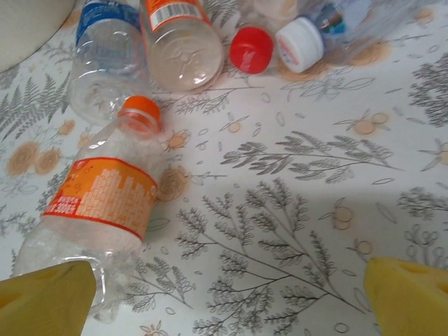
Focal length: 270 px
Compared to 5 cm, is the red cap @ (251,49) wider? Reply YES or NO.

NO

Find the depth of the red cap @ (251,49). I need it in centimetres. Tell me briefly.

Somewhere near 18.3 cm.

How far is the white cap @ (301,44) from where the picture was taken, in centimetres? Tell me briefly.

It's about 17.4 cm away.

